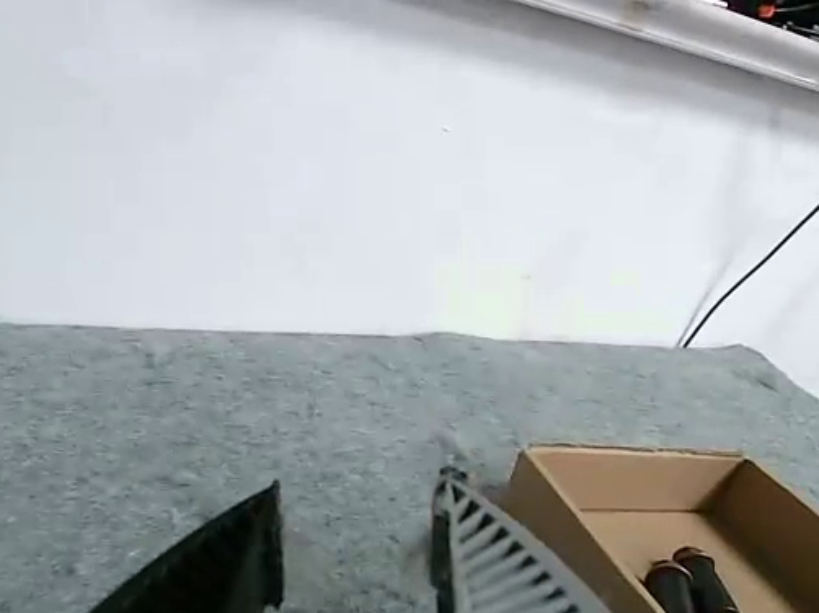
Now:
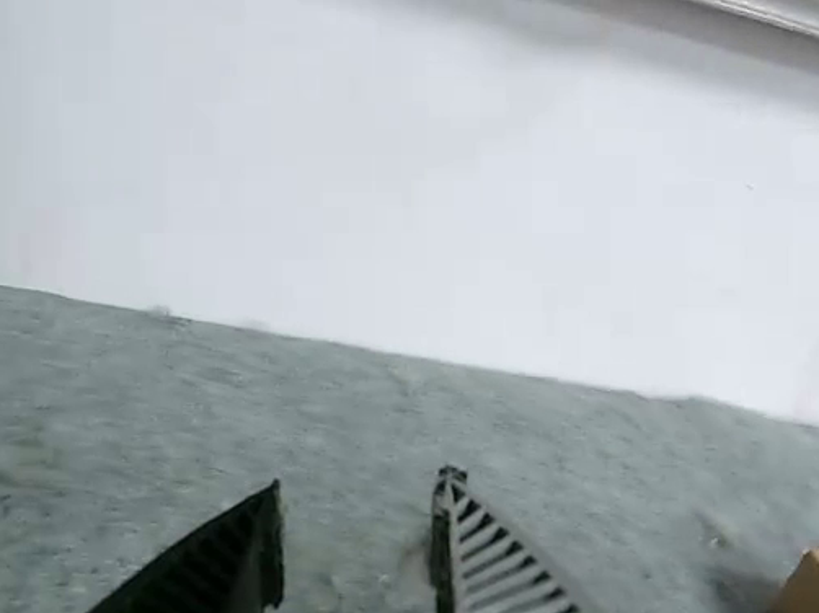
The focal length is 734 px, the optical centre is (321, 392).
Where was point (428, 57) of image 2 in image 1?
[112, 15]
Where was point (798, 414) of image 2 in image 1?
[523, 333]
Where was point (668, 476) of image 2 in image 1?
[410, 406]
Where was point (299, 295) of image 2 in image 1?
[25, 279]
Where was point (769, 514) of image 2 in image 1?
[498, 424]
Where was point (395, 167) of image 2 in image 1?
[102, 132]
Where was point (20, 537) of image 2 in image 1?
out of view
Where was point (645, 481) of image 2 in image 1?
[390, 414]
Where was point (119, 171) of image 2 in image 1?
out of view
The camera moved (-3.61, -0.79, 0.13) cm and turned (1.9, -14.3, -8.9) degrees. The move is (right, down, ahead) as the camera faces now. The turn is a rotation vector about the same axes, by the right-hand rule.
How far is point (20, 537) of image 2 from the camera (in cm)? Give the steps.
Same point in image 1: out of view, so can't triangulate
Estimated depth ≈ 27.6 cm
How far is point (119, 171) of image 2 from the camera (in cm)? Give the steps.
Same point in image 1: out of view, so can't triangulate
Estimated depth ≈ 40.8 cm
